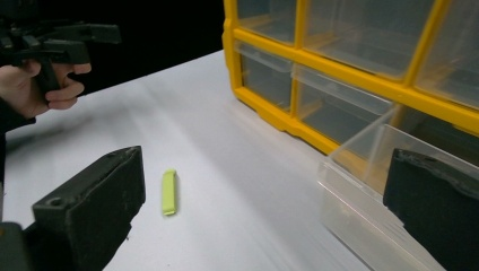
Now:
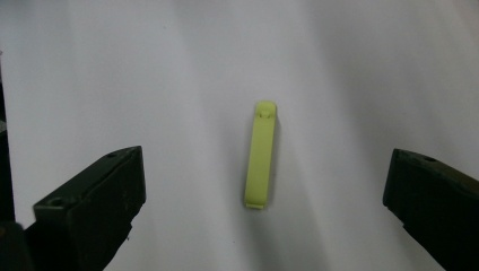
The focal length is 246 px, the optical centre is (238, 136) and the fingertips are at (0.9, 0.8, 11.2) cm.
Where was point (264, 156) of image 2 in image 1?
[169, 188]
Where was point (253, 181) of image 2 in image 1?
[166, 200]
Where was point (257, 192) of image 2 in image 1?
[168, 205]
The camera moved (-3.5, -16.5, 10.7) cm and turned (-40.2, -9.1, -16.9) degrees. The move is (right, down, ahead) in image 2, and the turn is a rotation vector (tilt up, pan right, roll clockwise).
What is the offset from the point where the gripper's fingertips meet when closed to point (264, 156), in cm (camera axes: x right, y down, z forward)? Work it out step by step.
Match in image 1: (169, 188)
Lens distortion: small
Without the rotation = (169, 188) rotated by (40.2, 9.1, 16.9) degrees = (219, -13)
Disparity in y = -13 - 156 = -169 px
Pixels from centre = -13 - 136 = -149 px
Depth = (focal length * move down - pixels from centre * move ahead) / disparity = (246 * (-16.5) - (-149) * 10.7) / (-169) = (-4059 - (-1594.3)) / (-169) = -2464.7 / (-169) = 14.6 cm
Right of the camera = (x - centre x) * depth / focal length = (264 - 238) * 14.6 / 246 = 1.5 cm
Down from the camera = (y - centre y) * depth / focal length = (156 - 136) * 14.6 / 246 = 1.2 cm
From the fingertips = (right, down, depth) - fingertips = (1.5, 1.2, 14.6) - (0.9, 0.8, 11.2) = (0.6, 0.4, 3.4) cm
Between the fingers? no
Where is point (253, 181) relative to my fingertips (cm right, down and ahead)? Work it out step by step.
Match in image 1: (166, 200)
Lens distortion: small
Without the rotation = (166, 200) rotated by (40.2, 9.1, 16.9) degrees = (214, 1)
Disparity in y = 1 - 181 = -180 px
Pixels from centre = 1 - 136 = -135 px
Depth = (focal length * move down - pixels from centre * move ahead) / disparity = (246 * (-16.5) - (-135) * 10.7) / (-180) = (-4059 - (-1444.5)) / (-180) = -2614.5 / (-180) = 14.5 cm
Right of the camera = (x - centre x) * depth / focal length = (253 - 238) * 14.5 / 246 = 0.9 cm
Down from the camera = (y - centre y) * depth / focal length = (181 - 136) * 14.5 / 246 = 2.7 cm
From the fingertips = (right, down, depth) - fingertips = (0.9, 2.7, 14.5) - (0.9, 0.8, 11.2) = (0.0, 1.9, 3.3) cm
Between the fingers? no
